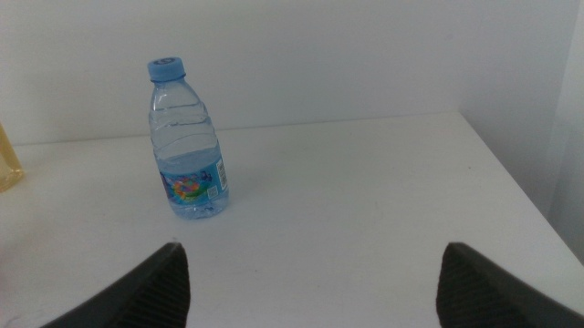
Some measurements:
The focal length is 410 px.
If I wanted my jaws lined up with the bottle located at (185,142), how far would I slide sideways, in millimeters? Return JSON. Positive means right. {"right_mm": -113}
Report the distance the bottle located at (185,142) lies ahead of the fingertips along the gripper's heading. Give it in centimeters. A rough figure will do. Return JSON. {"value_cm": 29}
